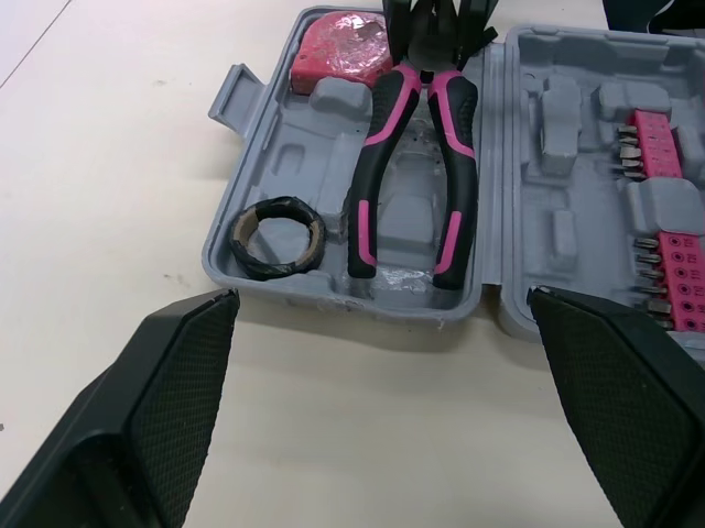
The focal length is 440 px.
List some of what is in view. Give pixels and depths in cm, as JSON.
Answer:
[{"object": "pink tape measure", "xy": [336, 50], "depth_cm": 25.9}, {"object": "black tape roll", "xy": [247, 254], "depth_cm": 19.6}]

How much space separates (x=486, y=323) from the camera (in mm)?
186

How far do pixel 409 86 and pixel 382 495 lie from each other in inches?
7.01

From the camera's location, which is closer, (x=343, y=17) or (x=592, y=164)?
(x=592, y=164)

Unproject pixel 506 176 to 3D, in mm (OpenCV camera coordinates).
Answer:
(78, -43, 206)

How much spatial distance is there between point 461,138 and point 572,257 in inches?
2.89

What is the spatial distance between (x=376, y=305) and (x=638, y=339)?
4.40 inches

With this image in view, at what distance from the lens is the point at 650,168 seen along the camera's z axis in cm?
20.3

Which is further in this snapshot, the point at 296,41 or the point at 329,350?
the point at 296,41

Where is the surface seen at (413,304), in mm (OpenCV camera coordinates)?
(30, 17, 188)

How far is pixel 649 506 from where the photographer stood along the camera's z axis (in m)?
0.063

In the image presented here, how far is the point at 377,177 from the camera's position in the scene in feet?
0.643

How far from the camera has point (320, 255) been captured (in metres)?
0.199

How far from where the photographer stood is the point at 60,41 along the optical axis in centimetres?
32.7

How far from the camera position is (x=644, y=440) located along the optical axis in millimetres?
63

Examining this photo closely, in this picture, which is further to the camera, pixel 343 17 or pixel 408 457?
pixel 343 17

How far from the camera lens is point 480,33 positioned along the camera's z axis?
204 mm

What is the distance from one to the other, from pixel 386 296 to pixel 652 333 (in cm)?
12.6
